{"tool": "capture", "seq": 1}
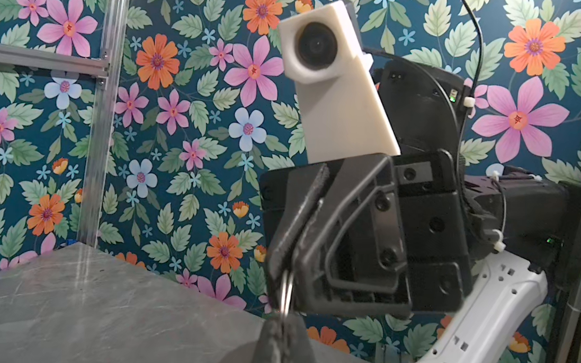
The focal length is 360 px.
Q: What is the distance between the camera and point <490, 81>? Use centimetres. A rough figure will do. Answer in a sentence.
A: In this image, the depth of point <490, 81> is roughly 61 cm.
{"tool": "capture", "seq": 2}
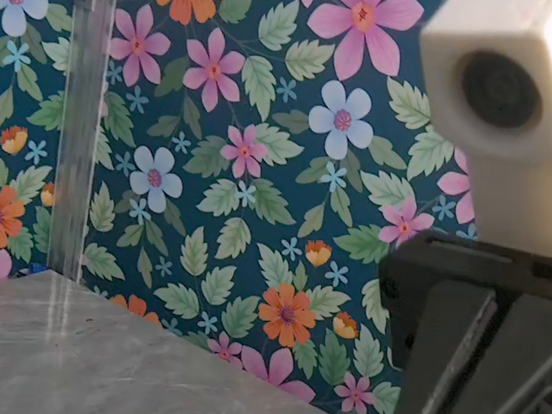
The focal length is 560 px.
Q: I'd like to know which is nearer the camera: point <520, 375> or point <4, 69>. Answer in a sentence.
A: Looking at point <520, 375> and point <4, 69>, the camera sits closer to point <520, 375>.
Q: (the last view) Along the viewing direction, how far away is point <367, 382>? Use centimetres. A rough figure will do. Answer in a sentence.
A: The camera depth at point <367, 382> is 76 cm.
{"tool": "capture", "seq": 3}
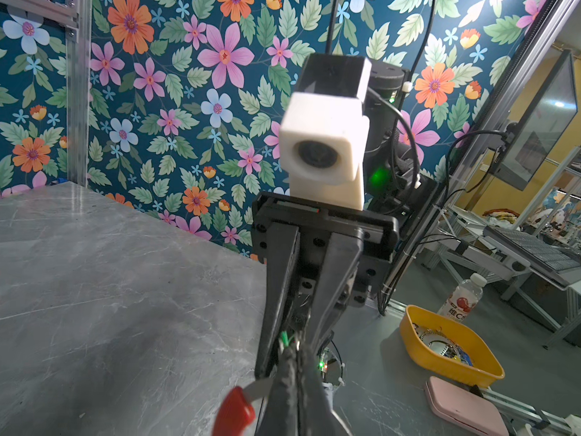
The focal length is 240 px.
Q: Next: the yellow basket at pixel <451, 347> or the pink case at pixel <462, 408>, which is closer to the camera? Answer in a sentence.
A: Measured from the camera, the closer of the yellow basket at pixel <451, 347> and the pink case at pixel <462, 408> is the pink case.
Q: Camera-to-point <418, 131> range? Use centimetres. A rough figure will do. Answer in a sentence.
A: The camera depth at point <418, 131> is 61 cm.
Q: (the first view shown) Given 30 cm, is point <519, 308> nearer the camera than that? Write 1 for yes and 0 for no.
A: 0
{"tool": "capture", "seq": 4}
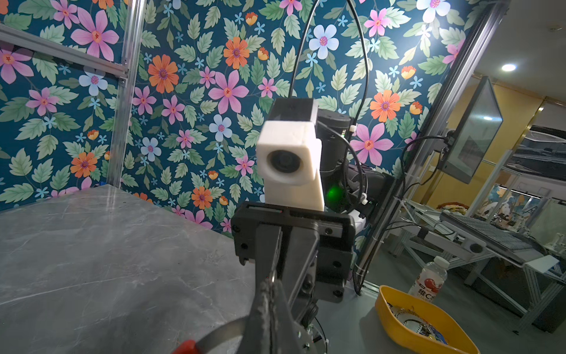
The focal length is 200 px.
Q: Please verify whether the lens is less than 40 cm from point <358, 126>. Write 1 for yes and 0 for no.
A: 0
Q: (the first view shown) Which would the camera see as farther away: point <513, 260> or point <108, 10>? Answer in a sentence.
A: Between point <108, 10> and point <513, 260>, the one that lies farther from the camera is point <108, 10>.
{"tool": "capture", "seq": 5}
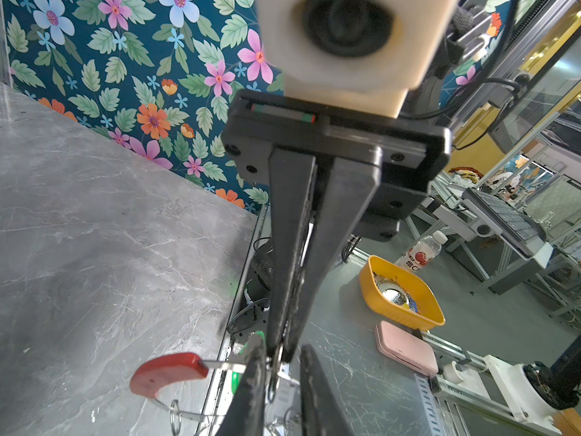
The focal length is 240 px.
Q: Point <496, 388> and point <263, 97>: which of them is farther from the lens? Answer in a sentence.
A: For point <496, 388> versus point <263, 97>, the deeper object is point <496, 388>.
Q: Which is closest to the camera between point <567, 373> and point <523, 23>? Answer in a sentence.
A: Of the two, point <567, 373> and point <523, 23>, the one nearest the camera is point <523, 23>.
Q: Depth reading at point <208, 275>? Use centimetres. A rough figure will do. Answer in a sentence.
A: Relative to the camera, point <208, 275> sits at a depth of 49 cm.
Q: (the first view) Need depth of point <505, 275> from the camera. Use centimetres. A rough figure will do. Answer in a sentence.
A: From the look of it, point <505, 275> is 43 cm from the camera.
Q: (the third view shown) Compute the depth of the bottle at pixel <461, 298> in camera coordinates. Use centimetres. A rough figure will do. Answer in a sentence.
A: From where the picture was taken, the bottle at pixel <461, 298> is about 72 cm away.
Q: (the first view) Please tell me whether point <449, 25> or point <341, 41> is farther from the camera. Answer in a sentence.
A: For point <449, 25> versus point <341, 41>, the deeper object is point <449, 25>.
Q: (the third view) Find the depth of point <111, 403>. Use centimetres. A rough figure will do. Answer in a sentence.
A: Point <111, 403> appears at a camera distance of 35 cm.
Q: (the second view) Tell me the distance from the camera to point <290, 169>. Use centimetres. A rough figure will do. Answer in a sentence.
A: Point <290, 169> has a depth from the camera of 78 cm.
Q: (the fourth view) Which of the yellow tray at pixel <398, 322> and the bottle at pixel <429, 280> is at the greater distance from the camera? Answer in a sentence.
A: Looking at the yellow tray at pixel <398, 322> and the bottle at pixel <429, 280>, the one further back is the bottle.
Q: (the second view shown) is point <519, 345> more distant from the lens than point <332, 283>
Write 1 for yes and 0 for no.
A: 0
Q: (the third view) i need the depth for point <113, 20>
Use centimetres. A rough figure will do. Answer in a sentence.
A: The camera sees point <113, 20> at a depth of 63 cm.
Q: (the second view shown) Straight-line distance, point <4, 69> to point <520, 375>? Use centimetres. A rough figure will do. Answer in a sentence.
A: Point <520, 375> lies at a distance from point <4, 69> of about 81 cm.
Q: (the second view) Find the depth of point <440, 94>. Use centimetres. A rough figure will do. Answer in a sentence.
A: The camera sees point <440, 94> at a depth of 13 cm.
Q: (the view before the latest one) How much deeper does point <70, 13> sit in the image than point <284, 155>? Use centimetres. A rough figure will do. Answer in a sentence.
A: Compared with point <284, 155>, point <70, 13> is farther from the lens by 40 cm.
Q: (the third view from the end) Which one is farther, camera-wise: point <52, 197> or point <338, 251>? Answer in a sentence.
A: As for point <52, 197> and point <338, 251>, the farther away is point <52, 197>.
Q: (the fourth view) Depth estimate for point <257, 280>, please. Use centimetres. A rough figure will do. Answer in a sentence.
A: Point <257, 280> lies at roughly 13 cm from the camera.
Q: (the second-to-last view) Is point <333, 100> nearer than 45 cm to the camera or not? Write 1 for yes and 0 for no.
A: 0
